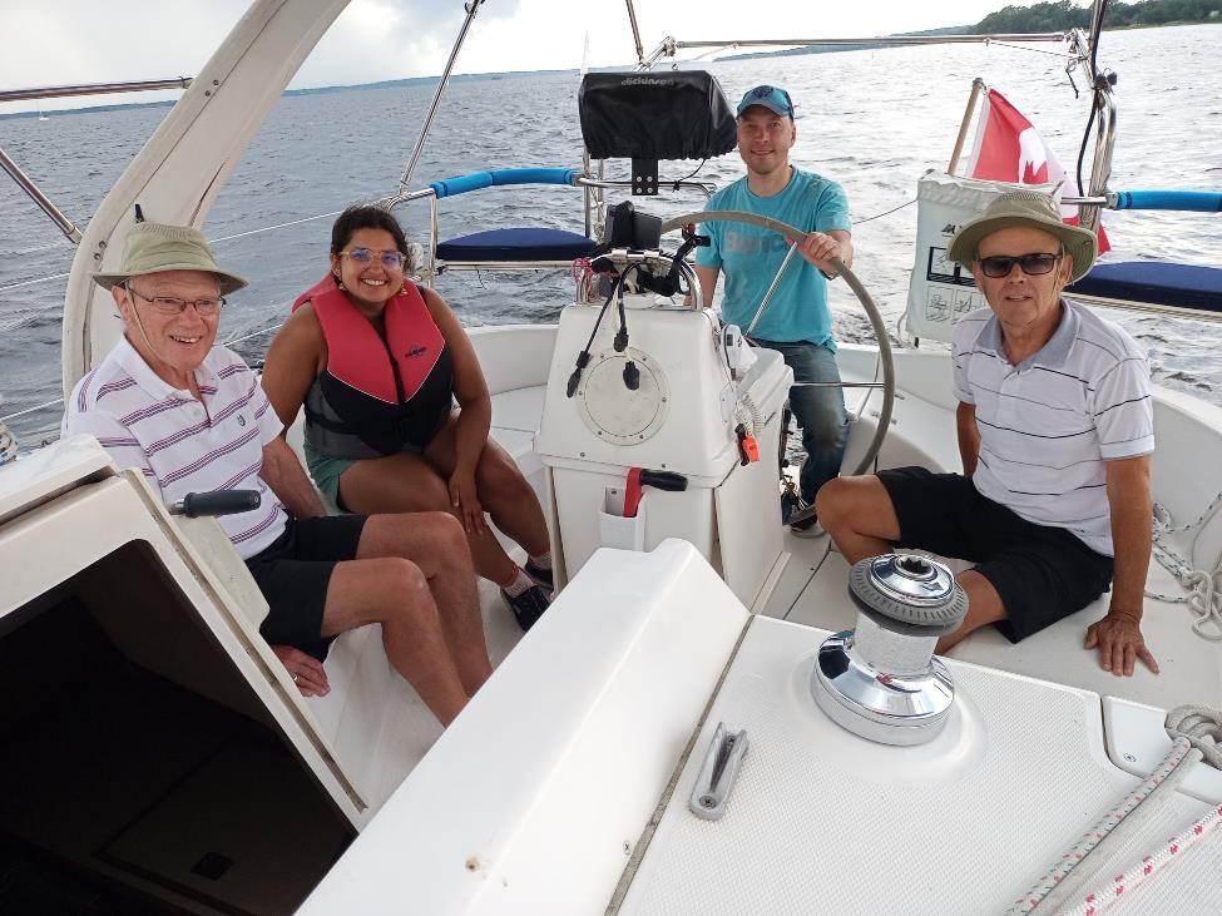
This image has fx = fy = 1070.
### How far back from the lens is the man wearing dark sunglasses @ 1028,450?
226.2 cm

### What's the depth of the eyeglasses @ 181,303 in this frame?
208.1 cm

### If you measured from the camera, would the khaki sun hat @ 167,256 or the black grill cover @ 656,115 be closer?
The khaki sun hat

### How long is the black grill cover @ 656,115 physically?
39.3 cm

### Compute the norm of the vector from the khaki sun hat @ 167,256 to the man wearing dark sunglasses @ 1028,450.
179.2 cm

